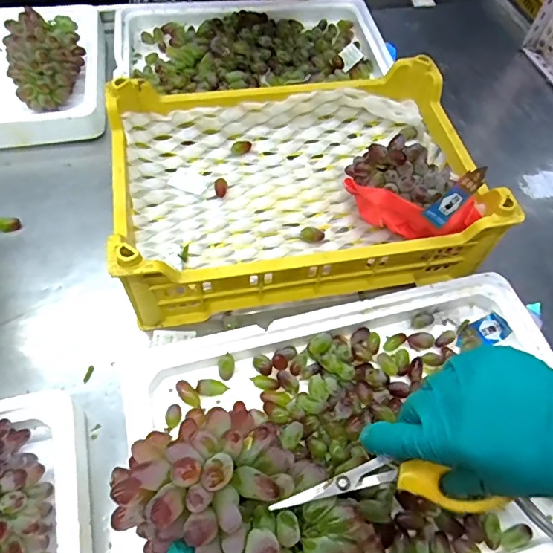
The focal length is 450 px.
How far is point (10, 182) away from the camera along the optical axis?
0.68m

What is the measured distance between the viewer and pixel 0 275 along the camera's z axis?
1.959ft

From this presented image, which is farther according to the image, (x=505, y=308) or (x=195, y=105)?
(x=195, y=105)

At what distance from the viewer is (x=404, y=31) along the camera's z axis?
981 millimetres

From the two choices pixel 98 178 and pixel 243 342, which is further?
pixel 98 178

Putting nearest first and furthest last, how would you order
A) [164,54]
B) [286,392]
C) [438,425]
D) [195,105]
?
1. [438,425]
2. [286,392]
3. [195,105]
4. [164,54]

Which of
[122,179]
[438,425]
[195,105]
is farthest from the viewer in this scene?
[195,105]

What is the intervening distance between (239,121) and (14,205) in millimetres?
351

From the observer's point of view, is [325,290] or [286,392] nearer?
[286,392]

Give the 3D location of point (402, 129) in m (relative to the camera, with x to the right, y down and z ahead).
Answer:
(0.200, -0.233, 0.717)

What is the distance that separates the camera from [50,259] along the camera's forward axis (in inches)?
24.22

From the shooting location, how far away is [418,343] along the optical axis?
1.796ft

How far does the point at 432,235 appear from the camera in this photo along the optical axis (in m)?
0.56

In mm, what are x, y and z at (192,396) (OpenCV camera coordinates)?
(-92, 131, 493)

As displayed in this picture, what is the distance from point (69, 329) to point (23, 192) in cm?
24.8

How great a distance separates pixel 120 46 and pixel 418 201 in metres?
0.63

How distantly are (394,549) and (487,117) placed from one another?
29.55 inches

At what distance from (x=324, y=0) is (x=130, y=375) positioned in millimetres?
889

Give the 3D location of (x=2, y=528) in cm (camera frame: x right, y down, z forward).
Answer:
(-22.0, 20.3, 36.3)

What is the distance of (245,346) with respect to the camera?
51.2cm

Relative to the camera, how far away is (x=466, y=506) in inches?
9.87

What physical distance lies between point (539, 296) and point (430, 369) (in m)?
0.22

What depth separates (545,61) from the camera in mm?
967
